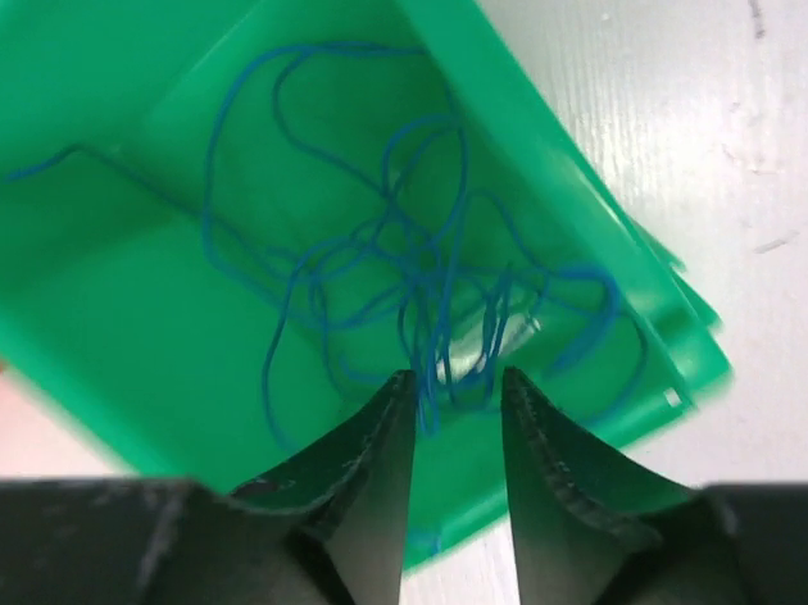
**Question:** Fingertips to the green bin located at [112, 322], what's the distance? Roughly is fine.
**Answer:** 9 cm

